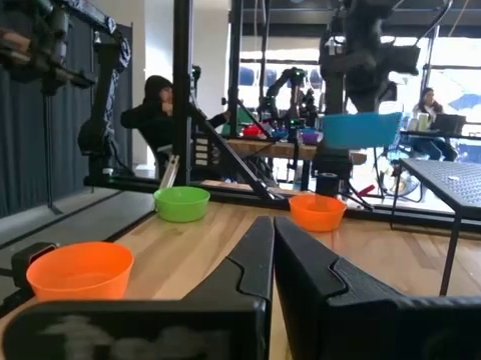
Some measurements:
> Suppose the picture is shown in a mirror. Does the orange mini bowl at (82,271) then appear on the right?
yes
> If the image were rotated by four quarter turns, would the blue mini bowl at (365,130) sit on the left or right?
right
